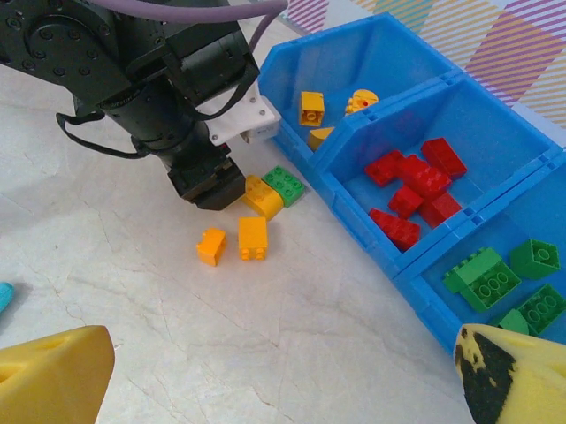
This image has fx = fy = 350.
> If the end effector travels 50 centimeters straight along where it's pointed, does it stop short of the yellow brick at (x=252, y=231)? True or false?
false
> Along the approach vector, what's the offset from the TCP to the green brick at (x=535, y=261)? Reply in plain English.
The forward distance from the fingertips along the tool axis to the green brick at (x=535, y=261) is 10.7 inches.
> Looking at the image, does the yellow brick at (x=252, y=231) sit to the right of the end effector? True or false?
false
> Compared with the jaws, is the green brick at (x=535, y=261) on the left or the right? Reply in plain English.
Horizontally, the green brick at (x=535, y=261) is offset from the gripper to the right.
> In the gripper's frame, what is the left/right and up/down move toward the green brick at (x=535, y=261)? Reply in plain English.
The in-plane displacement from the gripper axis to the green brick at (x=535, y=261) amounts to 11.8 inches to the right and 6.2 inches down.
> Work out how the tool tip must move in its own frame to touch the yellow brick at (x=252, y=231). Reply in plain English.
The TCP reaches the yellow brick at (x=252, y=231) after a tool-frame translation of 1.3 inches to the left, 4.6 inches down and 10.7 inches forward.
